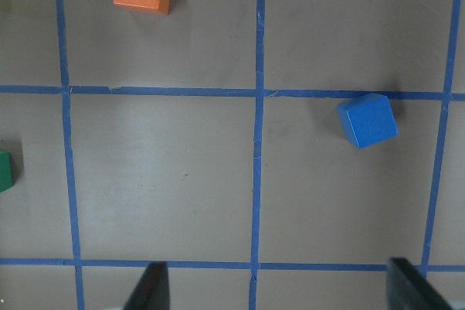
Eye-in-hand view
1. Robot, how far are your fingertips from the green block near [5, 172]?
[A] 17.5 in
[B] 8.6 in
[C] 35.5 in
A
